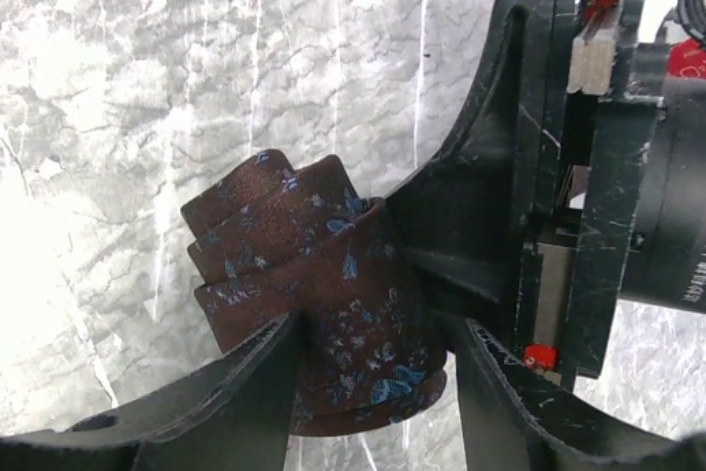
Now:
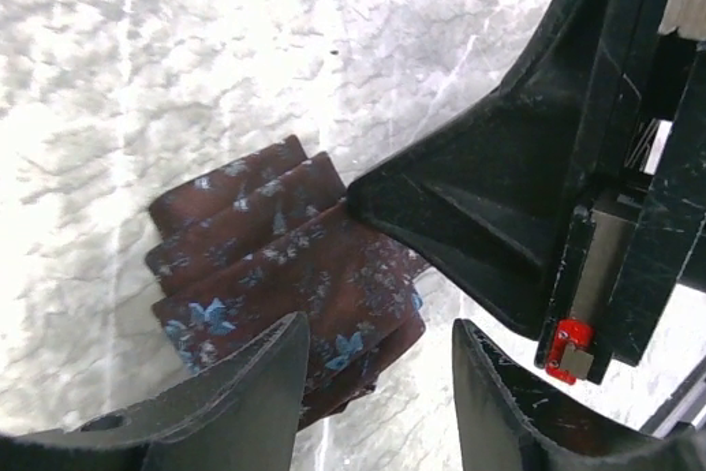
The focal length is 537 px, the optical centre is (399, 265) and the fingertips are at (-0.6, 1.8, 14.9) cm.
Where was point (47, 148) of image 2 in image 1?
[194, 140]
